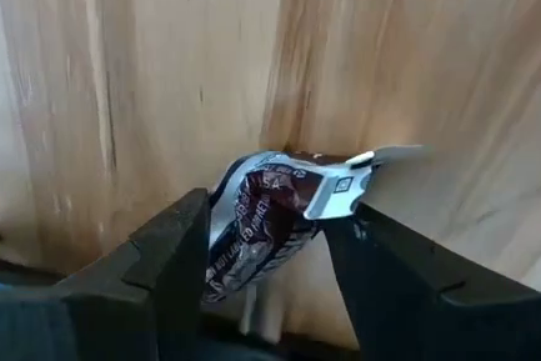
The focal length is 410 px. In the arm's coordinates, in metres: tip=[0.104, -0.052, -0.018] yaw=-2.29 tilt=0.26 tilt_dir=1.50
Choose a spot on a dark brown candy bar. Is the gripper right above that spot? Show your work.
Dark brown candy bar: at (261, 217)
Spot straight below the gripper: (276, 210)
Gap right in the picture ≈ -0.002 m
Gap up in the picture ≈ 0.009 m
Picture right, in the arm's axes = (cos(yaw), sin(yaw)) = (cos(-2.29), sin(-2.29)) = (-0.659, -0.752)
Picture up, in the arm's axes = (-sin(yaw), cos(yaw)) = (0.752, -0.659)
Move = gap right * picture right + gap up * picture up = -0.002 * (-0.659, -0.752) + 0.009 * (0.752, -0.659) = (0.008, -0.004) m
New position = tip + move = (0.104, -0.052) + (0.008, -0.004) = (0.112, -0.056) m
Length of the move = sqrt(0.008^2 + (-0.004)^2) = 0.009 m
Lined up (within 0.02 m)? 0.009 < 0.02, so yes
